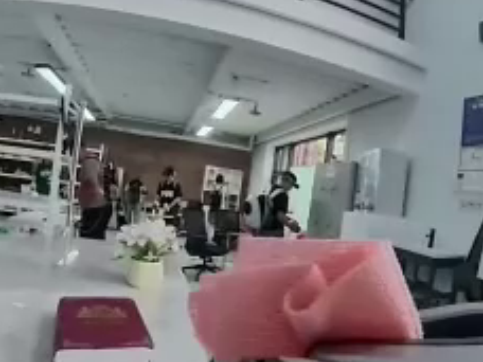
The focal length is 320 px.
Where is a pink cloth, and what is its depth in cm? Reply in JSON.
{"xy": [284, 299], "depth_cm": 12.1}
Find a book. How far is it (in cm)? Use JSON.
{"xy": [102, 333], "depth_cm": 49.9}
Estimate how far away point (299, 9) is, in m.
2.619
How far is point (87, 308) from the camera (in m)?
0.581
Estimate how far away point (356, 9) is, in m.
3.085
